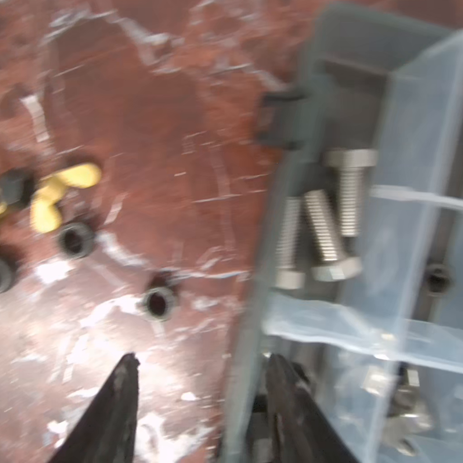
1. Across, is the small dark hex nut at x=76, y=238 bigger than 1 centimetre? Return a boolean.
true
